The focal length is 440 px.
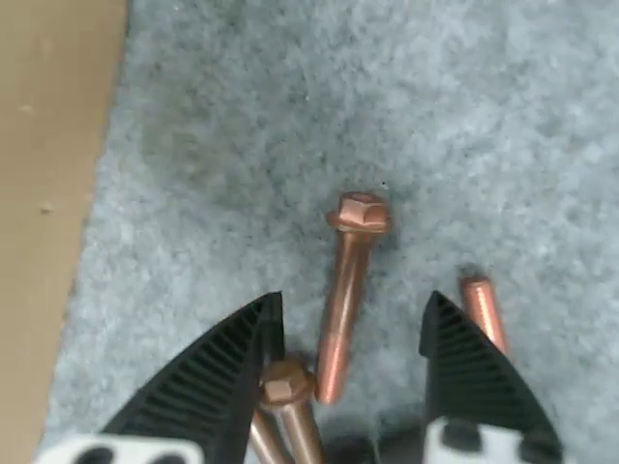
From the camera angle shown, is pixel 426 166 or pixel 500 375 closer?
pixel 500 375

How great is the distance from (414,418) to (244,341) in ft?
0.27

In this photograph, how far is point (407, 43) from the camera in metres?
0.13

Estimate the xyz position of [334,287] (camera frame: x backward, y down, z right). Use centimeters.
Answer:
(-14.3, 1.8, 0.9)

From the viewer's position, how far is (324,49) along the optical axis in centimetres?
13.7

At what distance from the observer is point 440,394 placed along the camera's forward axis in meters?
0.09

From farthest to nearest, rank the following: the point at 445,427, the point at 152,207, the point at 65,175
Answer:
the point at 152,207, the point at 65,175, the point at 445,427

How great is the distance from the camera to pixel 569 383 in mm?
148

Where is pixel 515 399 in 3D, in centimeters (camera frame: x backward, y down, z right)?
(-8.4, 3.2, 4.0)

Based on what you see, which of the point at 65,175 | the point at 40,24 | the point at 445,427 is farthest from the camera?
the point at 65,175

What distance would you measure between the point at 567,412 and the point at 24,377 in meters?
0.18

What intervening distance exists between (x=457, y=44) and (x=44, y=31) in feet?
0.37

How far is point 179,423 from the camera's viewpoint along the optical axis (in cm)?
8.2

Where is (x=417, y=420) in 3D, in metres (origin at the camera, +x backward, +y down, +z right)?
(-0.158, 0.068, 0.039)

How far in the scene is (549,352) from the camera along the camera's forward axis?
14.7cm

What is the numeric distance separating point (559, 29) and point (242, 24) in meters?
0.10

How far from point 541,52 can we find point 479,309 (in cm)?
8.0

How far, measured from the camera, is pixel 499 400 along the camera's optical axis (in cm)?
8.4

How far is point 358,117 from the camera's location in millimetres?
139

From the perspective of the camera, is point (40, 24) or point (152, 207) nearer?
point (40, 24)

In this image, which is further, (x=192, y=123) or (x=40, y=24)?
(x=192, y=123)

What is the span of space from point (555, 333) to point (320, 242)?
3.29 inches

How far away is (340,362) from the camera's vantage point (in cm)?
14.8
